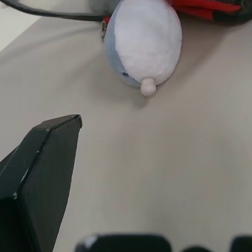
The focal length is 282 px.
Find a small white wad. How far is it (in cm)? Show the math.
Pixel: (144, 39)
Edge pixels: (119, 75), (169, 4)
Apparent size = sqrt((169 - 119)^2 + (75 - 4)^2) = 87 px
Physical size ≈ 7.5 cm
Distance = focal length * physical size / apparent size = 282 * 7.5 / 87 = 24.3 cm
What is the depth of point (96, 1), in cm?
30.5
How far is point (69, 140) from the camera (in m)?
0.090
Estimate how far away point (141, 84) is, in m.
0.239
